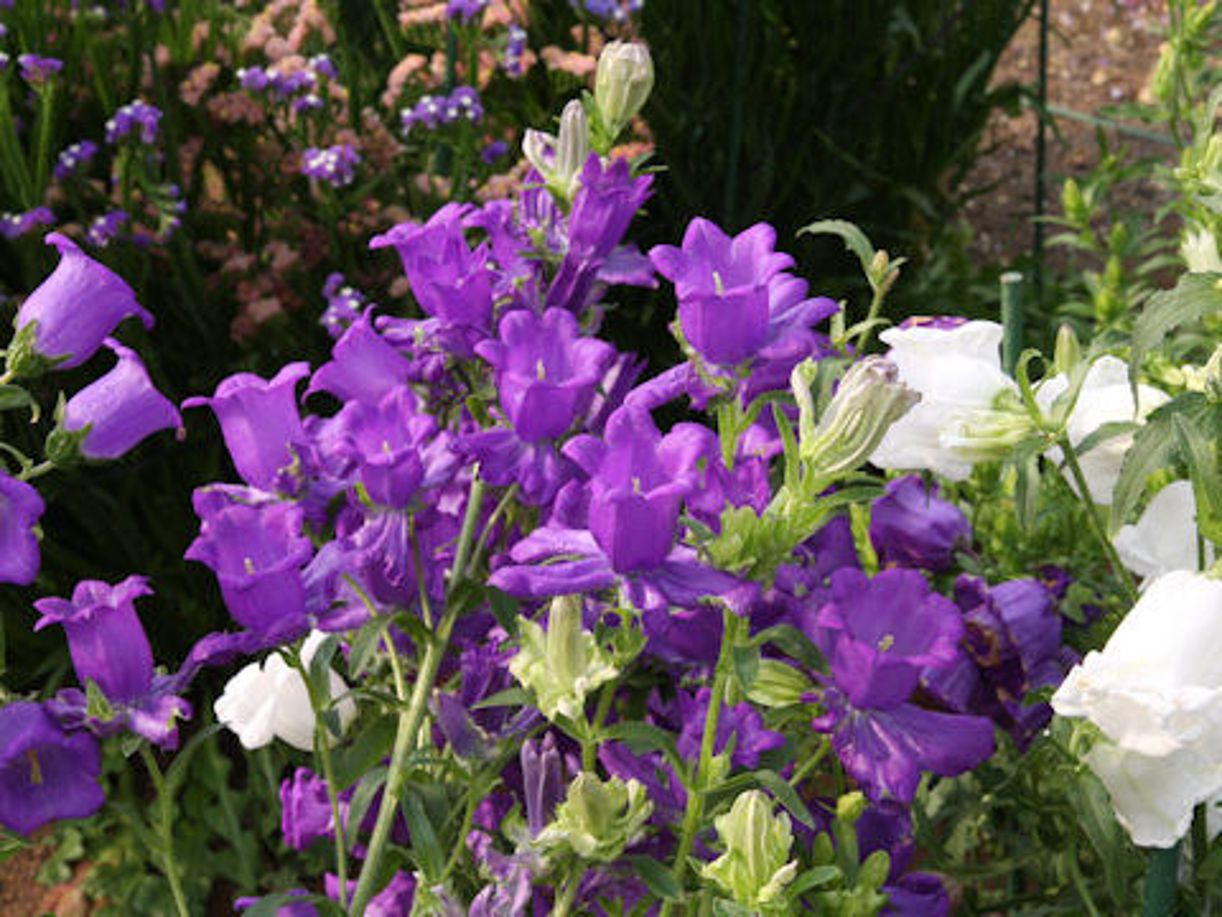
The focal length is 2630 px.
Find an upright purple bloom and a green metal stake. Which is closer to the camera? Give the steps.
Upright purple bloom: pixel (724, 289), depth: about 94.3 cm
Green metal stake: pixel (1011, 319), depth: about 118.7 cm
Depths: 94.3 < 118.7
Answer: upright purple bloom
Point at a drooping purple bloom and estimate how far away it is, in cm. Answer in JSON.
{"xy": [889, 678], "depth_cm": 90.1}
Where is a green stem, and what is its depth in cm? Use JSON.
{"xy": [1098, 520], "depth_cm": 94.2}
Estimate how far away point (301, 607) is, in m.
0.892
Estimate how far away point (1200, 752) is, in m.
0.864
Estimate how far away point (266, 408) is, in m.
0.935
